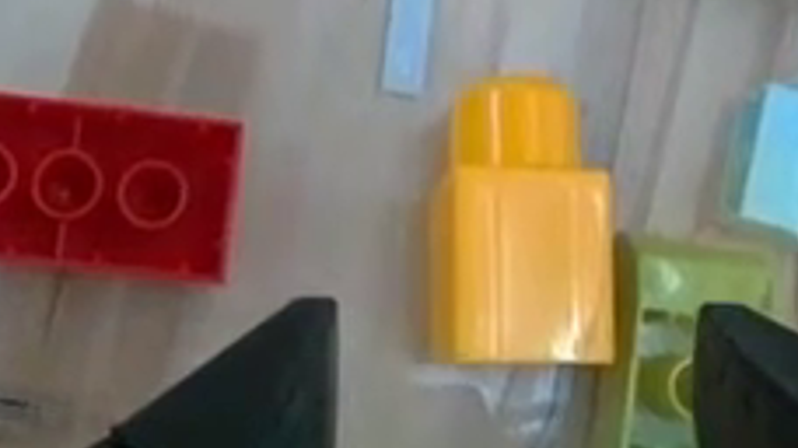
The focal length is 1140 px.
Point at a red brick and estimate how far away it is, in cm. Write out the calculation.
Position in the image: (64, 187)
Endpoints: (51, 269), (72, 98)
Size in pixels = sqrt((72 - 51)**2 + (269 - 98)**2) = 172 px
True size ~ 3.3 cm
Depth = focal length * true size / size in pixels = 1140 * 3.3 / 172 = 21.9 cm
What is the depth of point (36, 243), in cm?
21.5
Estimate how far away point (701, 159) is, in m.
0.265
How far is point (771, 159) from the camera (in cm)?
25.3
